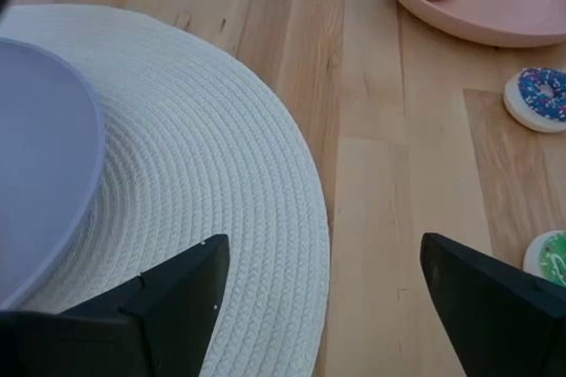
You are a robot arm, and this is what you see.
The blue sprinkled donut at (551,92): does the gripper go up or down in its camera picture to point straight at it? up
Where do I need to move, side to side and up and down, to be pointing at the lilac plate at (29,111)? left: 16.8 centimeters, up: 3.2 centimeters
Along the gripper's forward direction, how far do the fingertips have left to the blue sprinkled donut at (551,92)? ~12.9 centimeters
What is the forward (approach-axis) distance from the jaw tips to the lilac plate at (29,111)? ~10.5 centimeters
The blue sprinkled donut at (551,92) is on the left or the right of the end effector? right
